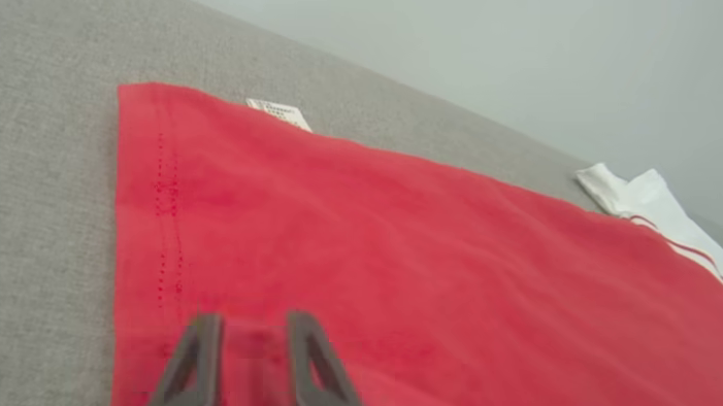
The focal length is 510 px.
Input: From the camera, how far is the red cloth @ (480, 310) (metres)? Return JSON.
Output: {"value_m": 0.183}
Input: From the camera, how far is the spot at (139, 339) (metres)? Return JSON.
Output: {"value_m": 0.113}
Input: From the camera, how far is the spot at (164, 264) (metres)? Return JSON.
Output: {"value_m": 0.131}
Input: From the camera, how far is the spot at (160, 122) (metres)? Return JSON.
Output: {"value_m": 0.163}
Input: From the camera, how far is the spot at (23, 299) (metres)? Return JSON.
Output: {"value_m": 0.109}
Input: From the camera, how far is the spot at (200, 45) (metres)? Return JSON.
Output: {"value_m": 0.247}
